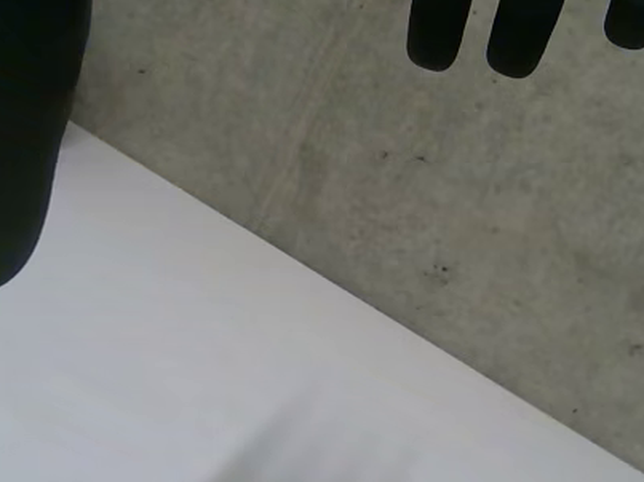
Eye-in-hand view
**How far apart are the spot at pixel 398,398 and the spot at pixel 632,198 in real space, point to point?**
293 millimetres

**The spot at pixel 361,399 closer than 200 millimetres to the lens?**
no

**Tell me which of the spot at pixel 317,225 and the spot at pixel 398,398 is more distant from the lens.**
the spot at pixel 317,225

